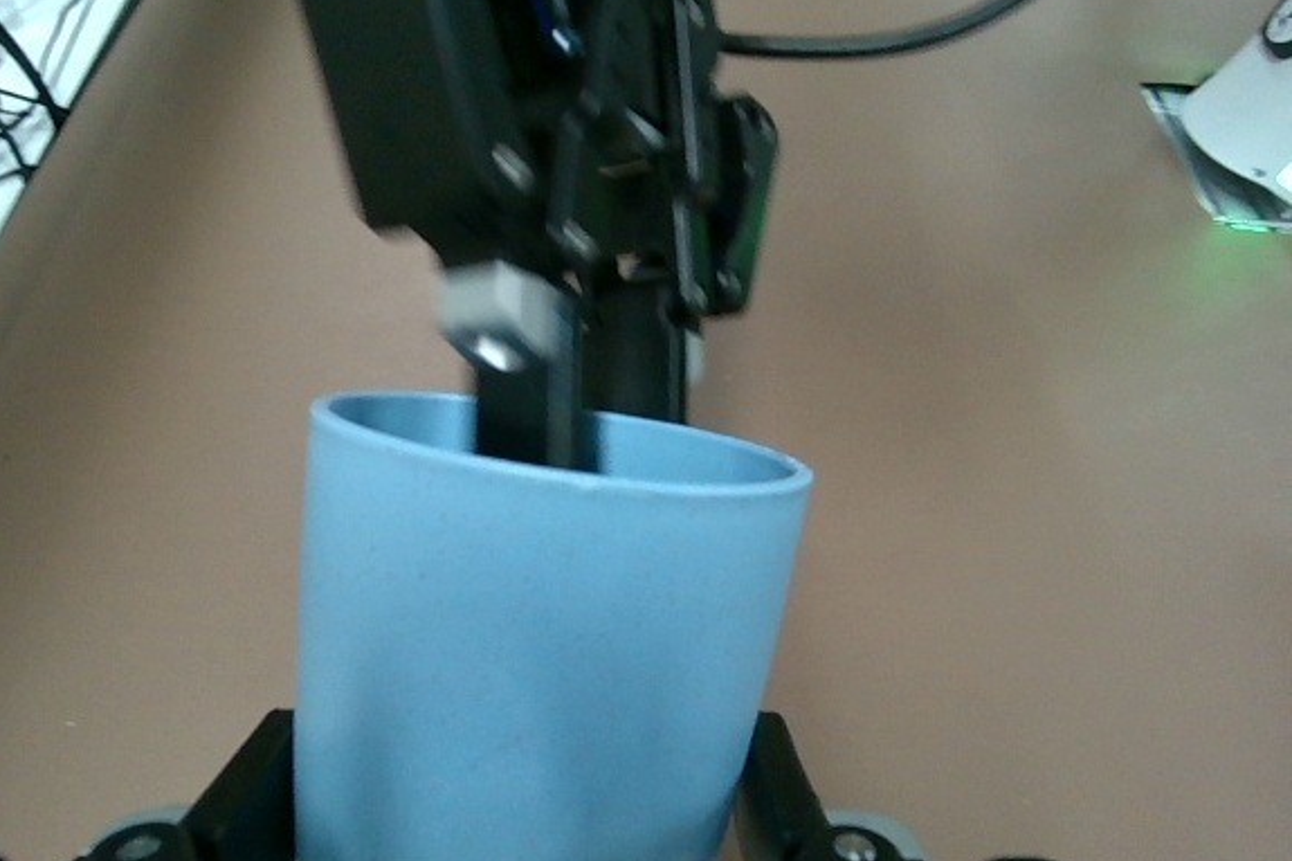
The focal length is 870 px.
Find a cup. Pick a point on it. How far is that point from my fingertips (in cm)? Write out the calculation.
Where the fingertips would meet: pixel (525, 741), depth ≈ 16.4 cm
Cup: pixel (535, 644), depth ≈ 10.7 cm
Forward = object depth - fingertip depth = 10.7 - 16.4 = -5.7 cm
Right of the fingertips ≈ 0.5 cm
Down from the fingertips ≈ -3.4 cm
Total distance = sqrt(forward^2 + right^2 + down^2) = sqrt((-5.7)^2 + 0.5^2 + (-3.4)^2) = 6.7 cm
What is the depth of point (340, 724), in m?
0.120
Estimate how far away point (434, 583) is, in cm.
10.7
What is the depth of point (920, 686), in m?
0.465
